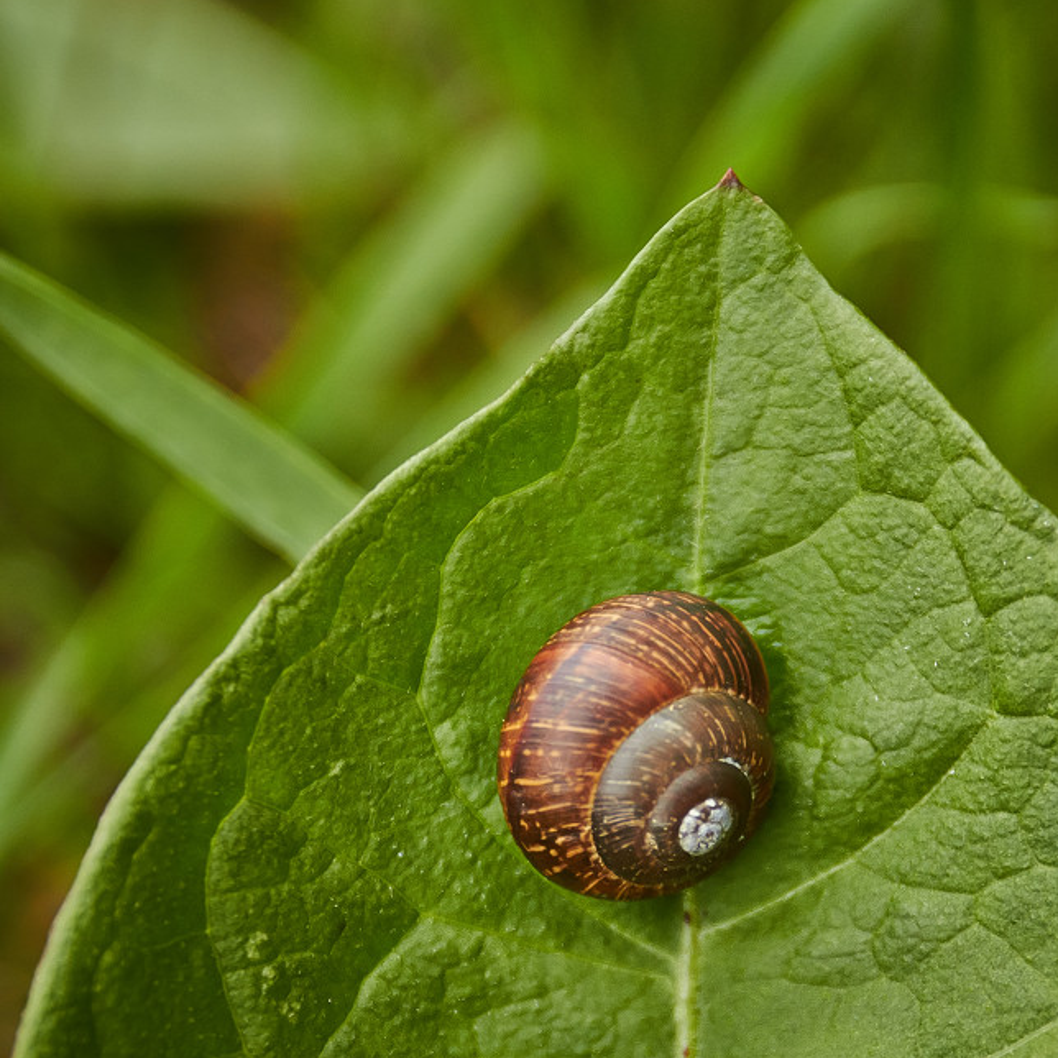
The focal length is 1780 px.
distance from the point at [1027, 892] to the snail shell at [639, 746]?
2.6 cm.
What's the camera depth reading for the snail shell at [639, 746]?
11.6 cm.
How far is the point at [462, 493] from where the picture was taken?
11.0 cm.
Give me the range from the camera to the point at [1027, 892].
11.0 cm.
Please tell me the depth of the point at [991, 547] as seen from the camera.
10.9 cm.
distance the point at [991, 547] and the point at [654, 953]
3.4 cm.
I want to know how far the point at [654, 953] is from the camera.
11.4 cm.
